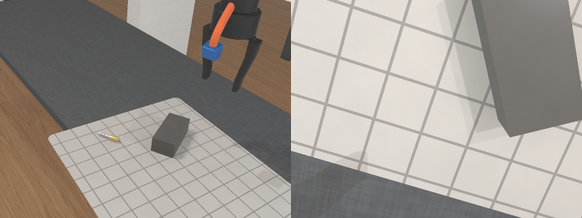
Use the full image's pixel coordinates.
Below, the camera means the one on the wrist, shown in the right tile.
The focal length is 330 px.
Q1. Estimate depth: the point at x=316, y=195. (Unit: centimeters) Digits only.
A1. 28.1

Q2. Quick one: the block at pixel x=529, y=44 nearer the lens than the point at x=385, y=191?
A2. yes

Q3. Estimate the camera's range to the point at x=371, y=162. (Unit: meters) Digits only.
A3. 0.272

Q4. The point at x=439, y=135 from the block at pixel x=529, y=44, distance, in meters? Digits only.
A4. 0.102

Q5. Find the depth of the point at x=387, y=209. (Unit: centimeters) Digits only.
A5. 28.8

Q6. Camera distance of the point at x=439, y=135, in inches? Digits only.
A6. 10.5

